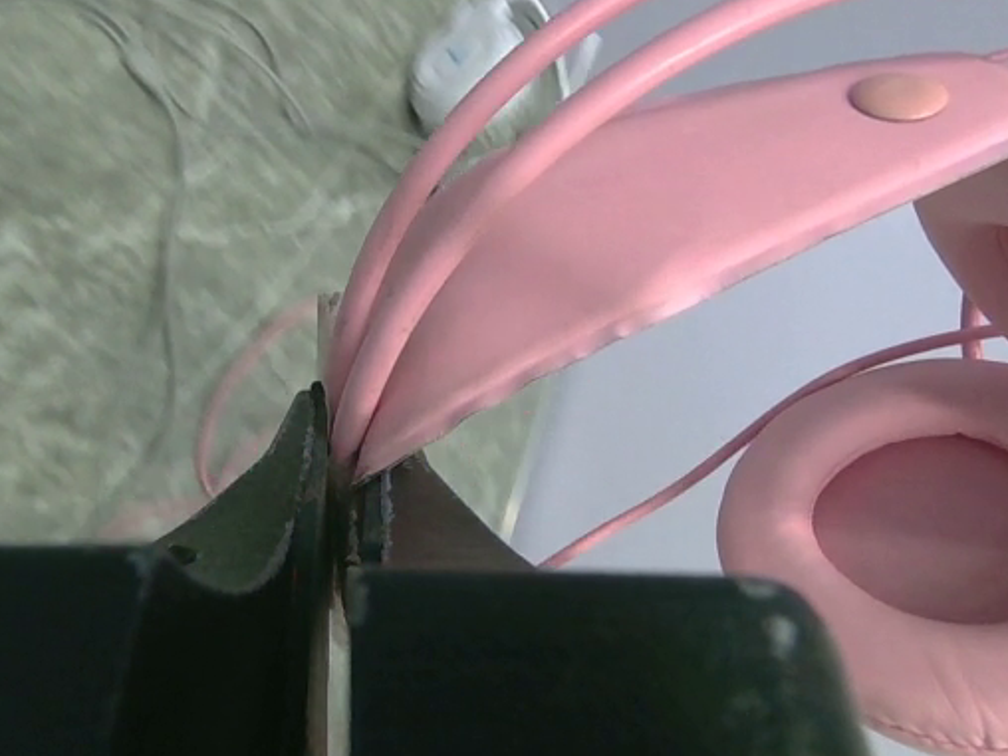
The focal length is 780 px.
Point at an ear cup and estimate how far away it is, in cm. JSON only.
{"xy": [880, 499], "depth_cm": 19.4}
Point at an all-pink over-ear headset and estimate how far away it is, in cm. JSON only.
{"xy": [628, 207], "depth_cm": 10.8}
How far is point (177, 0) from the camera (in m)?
0.463
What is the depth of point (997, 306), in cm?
16.7
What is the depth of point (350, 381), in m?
0.115
